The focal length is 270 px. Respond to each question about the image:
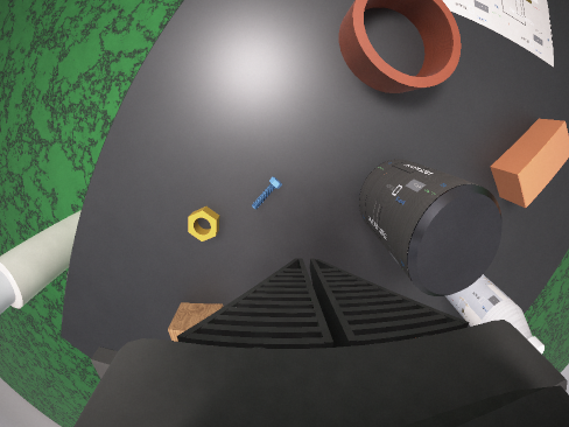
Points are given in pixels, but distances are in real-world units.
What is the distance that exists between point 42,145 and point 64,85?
0.294m

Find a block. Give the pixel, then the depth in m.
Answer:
(532, 161), 0.181 m

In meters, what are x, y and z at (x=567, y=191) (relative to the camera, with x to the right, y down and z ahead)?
(0.418, -0.026, 0.239)

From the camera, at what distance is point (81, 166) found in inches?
34.49

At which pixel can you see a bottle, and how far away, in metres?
(491, 307), 0.181 metres

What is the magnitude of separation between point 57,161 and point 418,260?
1.309 meters

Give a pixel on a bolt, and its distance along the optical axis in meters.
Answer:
(267,191), 0.227 meters

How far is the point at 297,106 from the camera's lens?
8.32 inches

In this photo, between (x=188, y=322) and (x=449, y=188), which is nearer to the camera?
(x=449, y=188)

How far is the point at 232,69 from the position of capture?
20.0cm

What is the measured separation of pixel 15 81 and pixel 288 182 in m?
1.527

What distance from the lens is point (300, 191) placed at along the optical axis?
23.5 cm

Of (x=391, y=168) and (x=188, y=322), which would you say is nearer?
(x=391, y=168)

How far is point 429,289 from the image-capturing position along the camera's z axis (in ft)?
0.465

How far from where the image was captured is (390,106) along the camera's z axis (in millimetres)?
211

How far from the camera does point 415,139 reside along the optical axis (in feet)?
0.723

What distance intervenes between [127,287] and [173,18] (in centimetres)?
28.5

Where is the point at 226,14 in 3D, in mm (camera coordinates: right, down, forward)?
(-49, -170, 183)

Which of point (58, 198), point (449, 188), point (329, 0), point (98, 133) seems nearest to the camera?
point (449, 188)

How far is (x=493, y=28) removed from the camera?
0.586ft

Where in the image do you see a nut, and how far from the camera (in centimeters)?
(199, 230), 23.8 centimeters
